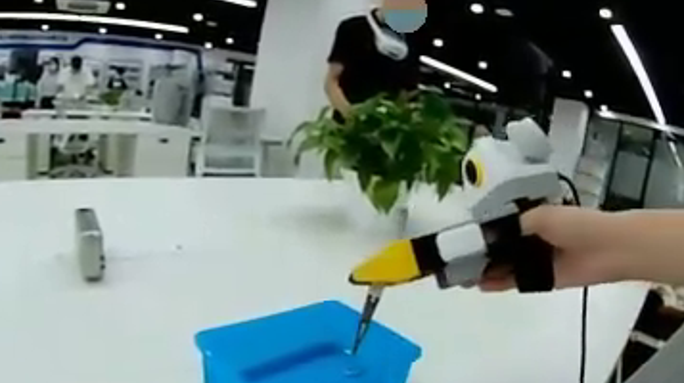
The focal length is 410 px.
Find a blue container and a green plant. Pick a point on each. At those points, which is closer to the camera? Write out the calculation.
Blue container: pixel (282, 374), depth ≈ 35.4 cm
Green plant: pixel (407, 140), depth ≈ 79.0 cm
Compare the depths: 35.4 < 79.0
Closer to the camera: blue container
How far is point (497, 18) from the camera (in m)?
3.917
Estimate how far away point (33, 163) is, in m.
2.301
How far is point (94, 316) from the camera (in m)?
0.376
